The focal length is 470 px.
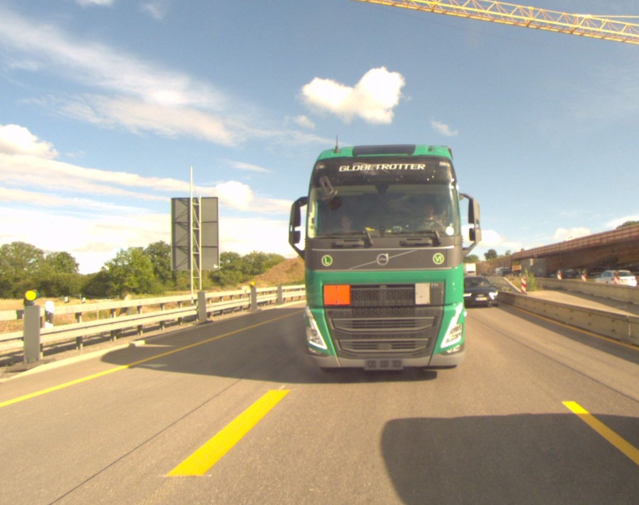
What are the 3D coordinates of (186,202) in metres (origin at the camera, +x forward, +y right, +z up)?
(20.90, -5.25, 2.00)

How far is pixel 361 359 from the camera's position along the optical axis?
6654mm

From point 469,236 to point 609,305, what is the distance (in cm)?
1606

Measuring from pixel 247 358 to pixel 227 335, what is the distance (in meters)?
4.99

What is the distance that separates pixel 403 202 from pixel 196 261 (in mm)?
15058

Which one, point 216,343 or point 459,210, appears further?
point 216,343

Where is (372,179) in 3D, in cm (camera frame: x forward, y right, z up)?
(691, 82, 106)

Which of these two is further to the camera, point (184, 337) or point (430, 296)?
point (184, 337)

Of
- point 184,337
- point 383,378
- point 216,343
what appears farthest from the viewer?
point 184,337

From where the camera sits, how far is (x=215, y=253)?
2054 centimetres

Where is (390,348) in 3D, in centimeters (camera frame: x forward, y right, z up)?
(657, 103, -137)

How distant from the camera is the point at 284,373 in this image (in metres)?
8.70

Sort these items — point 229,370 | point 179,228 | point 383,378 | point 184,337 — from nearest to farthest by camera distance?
1. point 383,378
2. point 229,370
3. point 184,337
4. point 179,228

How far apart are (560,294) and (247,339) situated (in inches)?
884

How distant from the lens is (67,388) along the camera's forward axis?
28.6 feet

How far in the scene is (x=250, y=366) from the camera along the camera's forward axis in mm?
9556

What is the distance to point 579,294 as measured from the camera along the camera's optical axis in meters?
27.2

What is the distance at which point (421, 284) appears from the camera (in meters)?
6.46

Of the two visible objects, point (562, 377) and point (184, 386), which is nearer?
point (562, 377)

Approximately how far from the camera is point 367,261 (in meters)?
6.71

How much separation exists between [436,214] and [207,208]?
14.2 metres

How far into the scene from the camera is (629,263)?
5012 cm

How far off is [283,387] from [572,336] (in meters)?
7.97
